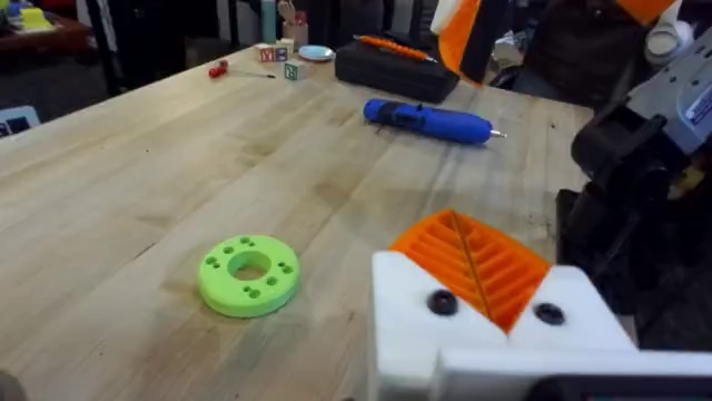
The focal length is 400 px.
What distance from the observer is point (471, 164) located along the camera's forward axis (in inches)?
23.66

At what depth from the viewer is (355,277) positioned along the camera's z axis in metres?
0.392

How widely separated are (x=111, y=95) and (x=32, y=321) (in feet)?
9.294

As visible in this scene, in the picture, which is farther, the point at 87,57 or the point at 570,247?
the point at 87,57

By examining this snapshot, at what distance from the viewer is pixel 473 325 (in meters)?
0.103

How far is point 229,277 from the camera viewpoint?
0.351 m

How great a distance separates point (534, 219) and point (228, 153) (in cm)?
41.2

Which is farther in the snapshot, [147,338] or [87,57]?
[87,57]

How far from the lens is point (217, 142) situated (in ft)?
1.916

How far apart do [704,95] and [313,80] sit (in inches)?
25.28

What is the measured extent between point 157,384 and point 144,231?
181mm

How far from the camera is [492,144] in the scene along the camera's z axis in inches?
26.16

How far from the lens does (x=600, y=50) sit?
3.007 feet

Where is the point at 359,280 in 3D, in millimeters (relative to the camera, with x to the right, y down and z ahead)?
(7, 73, 391)

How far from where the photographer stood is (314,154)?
1.909 feet

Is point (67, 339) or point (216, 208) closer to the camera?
point (67, 339)

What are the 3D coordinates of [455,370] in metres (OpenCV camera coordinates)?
(0.020, 0.032, 0.079)
